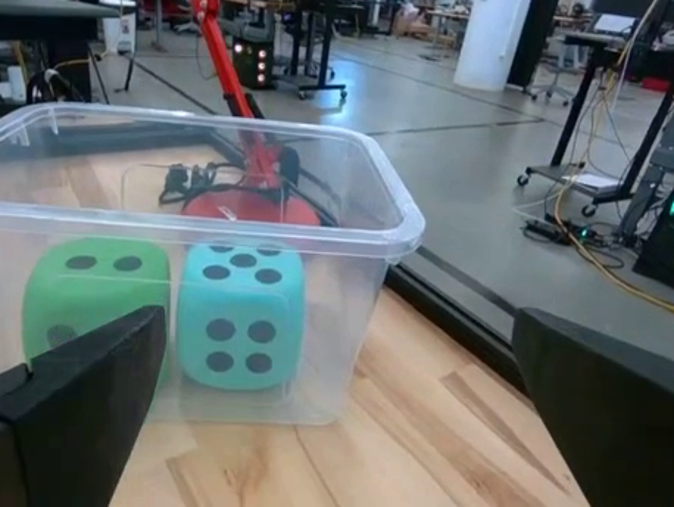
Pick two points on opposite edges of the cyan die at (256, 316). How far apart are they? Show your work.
Physical size ~ 6.6 cm
Endpoints: (177, 316), (303, 316)
Apparent size = 303 - 177 = 126 px
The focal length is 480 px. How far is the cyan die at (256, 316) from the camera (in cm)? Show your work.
Distance = focal length * physical size / apparent size = 480 * 6.6 / 126 = 25.1 cm
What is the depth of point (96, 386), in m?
0.078
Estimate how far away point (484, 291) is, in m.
2.125
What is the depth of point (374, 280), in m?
0.243
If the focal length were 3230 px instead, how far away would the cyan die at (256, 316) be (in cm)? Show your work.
Distance = focal length * physical size / apparent size = 3230 * 6.6 / 126 = 169.2 cm
